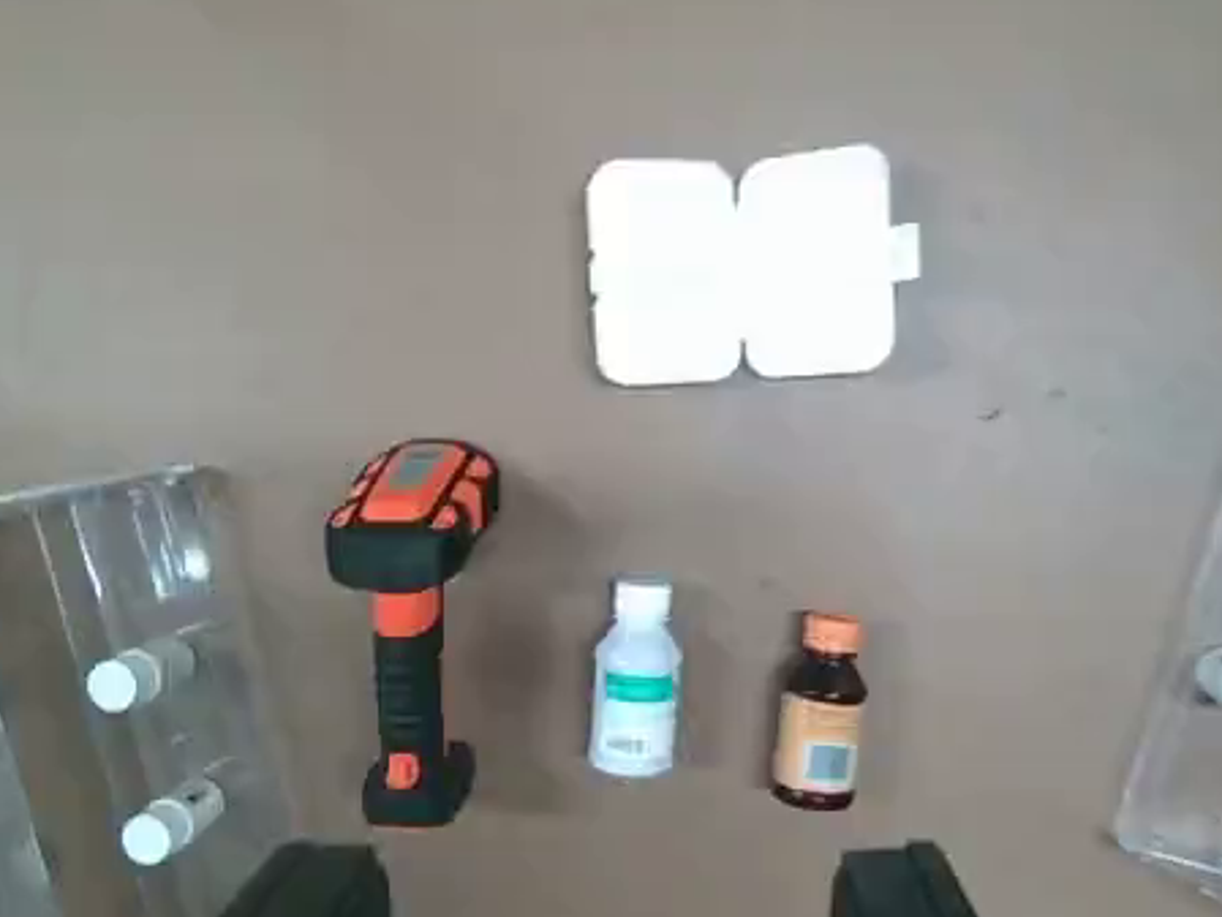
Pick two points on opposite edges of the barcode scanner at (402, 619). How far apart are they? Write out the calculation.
Physical span ≈ 19.2 cm
Opposite edges: (384, 822), (419, 440)
Span in the image = √((419 - 384)² + (822 - 440)²) = 384 px
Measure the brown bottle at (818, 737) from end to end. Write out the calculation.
Physical span ≈ 10.1 cm
Opposite edges: (809, 809), (834, 615)
Span in the image = √((834 - 809)² + (809 - 615)²) = 196 px
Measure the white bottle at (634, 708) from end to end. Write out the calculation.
Physical span ≈ 10.1 cm
Opposite edges: (629, 777), (645, 582)
Span in the image = √((645 - 629)² + (777 - 582)²) = 196 px
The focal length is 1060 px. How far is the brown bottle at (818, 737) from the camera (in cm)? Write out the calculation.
Distance from the camera = focal length · physical span / span in the image = 1060 · 10.1 / 196 = 54.6 cm
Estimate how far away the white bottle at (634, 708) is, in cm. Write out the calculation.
Distance from the camera = focal length · physical span / span in the image = 1060 · 10.1 / 196 = 54.6 cm
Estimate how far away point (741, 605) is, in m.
0.57
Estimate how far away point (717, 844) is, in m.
0.59
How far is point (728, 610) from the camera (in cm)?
57.2
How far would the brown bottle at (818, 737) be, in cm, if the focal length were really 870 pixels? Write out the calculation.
Distance from the camera = focal length · physical span / span in the image = 870 · 10.1 / 196 = 44.8 cm
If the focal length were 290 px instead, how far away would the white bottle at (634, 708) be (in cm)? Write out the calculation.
Distance from the camera = focal length · physical span / span in the image = 290 · 10.1 / 196 = 14.9 cm
